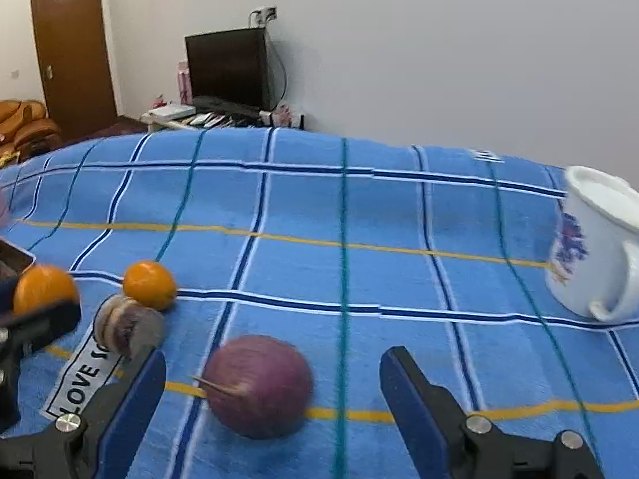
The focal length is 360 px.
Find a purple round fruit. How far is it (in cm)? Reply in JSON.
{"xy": [258, 394], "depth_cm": 13.8}
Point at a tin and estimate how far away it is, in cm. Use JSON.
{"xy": [4, 256], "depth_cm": 26.8}
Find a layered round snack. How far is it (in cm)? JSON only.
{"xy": [128, 325], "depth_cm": 18.7}
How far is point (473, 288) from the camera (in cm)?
24.0
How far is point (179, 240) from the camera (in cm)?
30.9
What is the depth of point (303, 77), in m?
1.55
